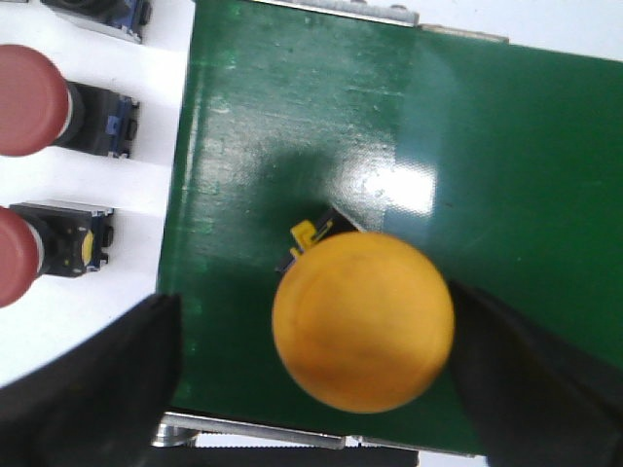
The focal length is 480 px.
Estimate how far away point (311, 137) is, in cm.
17.1
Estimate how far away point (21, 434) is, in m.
0.06
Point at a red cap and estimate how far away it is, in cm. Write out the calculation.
Location: (33, 88)
Opposite edges: (34, 50), (34, 152)
Span in pixels = 152 - 50 = 102 px
Physical span ≈ 3.5 cm
Distance from the camera = focal length * physical span / span in pixels = 480 * 3.5 / 102 = 16.5 cm
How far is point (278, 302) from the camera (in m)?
0.12
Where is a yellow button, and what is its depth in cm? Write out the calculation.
Location: (364, 315)
Opposite edges: (273, 323), (453, 323)
Span in pixels = 453 - 273 = 180 px
Physical span ≈ 4.3 cm
Distance from the camera = focal length * physical span / span in pixels = 480 * 4.3 / 180 = 11.5 cm
